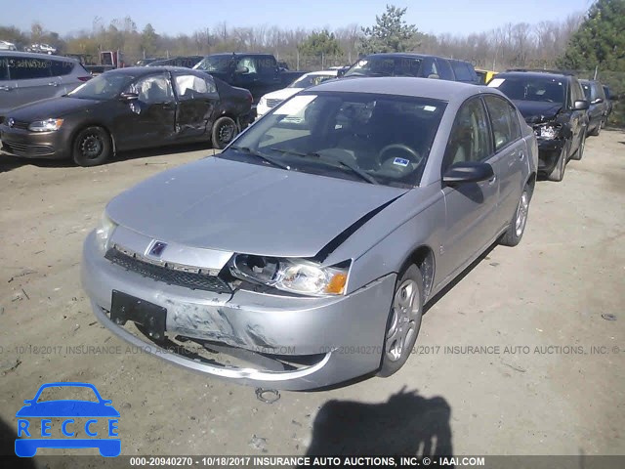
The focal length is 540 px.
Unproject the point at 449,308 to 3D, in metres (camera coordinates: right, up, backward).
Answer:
(1.07, -0.58, -4.24)

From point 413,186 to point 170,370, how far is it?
1871mm

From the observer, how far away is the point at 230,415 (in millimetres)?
2898

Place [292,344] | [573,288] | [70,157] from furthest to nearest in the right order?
[70,157], [573,288], [292,344]

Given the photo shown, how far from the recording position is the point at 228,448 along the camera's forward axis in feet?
8.79

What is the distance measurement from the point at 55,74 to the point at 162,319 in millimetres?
11549

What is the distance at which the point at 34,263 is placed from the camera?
479 centimetres

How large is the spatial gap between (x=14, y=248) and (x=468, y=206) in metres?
4.14

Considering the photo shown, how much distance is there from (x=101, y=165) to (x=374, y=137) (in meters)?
6.48

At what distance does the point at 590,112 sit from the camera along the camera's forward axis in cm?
1284

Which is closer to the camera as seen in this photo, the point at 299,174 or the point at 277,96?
the point at 299,174

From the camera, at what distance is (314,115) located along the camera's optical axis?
14.0ft

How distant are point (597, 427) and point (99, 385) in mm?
2770

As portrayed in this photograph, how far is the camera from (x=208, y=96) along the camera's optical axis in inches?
403

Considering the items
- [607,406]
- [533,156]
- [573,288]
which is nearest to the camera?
[607,406]

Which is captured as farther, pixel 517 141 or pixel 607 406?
pixel 517 141

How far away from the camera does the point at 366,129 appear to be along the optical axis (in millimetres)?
3926

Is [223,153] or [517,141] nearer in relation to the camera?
[223,153]

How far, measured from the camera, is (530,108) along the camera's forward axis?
8.70 meters

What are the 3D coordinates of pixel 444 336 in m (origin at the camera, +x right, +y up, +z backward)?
(0.92, -0.71, -3.79)

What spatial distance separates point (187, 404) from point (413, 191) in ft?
5.96

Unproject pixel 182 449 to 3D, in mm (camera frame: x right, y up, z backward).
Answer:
(-639, -1056, -2660)

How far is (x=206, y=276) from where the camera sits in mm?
2732
